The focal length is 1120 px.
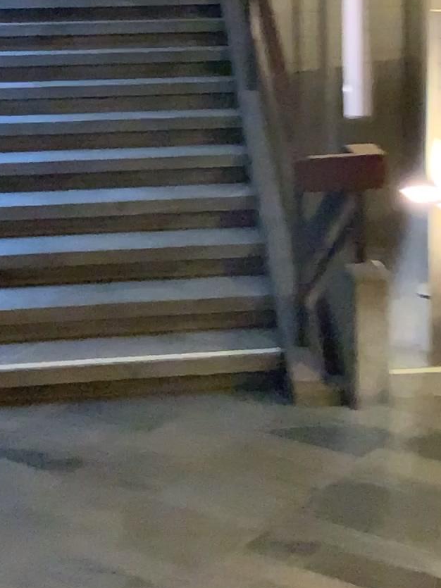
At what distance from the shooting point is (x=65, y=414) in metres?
4.25

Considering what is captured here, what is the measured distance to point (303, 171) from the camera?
413 centimetres

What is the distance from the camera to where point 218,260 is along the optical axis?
4.98 m

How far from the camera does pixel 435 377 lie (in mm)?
4503

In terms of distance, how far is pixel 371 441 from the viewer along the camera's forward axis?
3901 mm

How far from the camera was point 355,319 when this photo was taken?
4.19 metres

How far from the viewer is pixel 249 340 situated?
4.60 metres

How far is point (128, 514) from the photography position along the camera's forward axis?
3.43 m

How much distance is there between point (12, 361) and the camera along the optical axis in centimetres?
445
